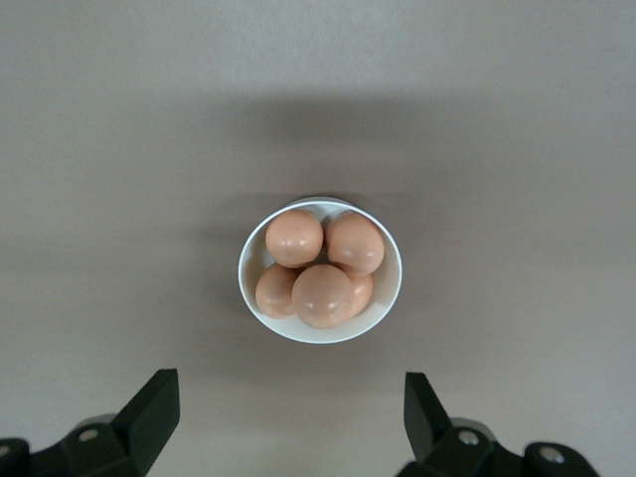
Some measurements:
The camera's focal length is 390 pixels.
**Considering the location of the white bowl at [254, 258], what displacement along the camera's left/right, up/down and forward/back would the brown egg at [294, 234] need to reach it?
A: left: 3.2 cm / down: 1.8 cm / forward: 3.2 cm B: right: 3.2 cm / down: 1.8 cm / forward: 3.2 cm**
A

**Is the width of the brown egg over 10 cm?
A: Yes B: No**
B

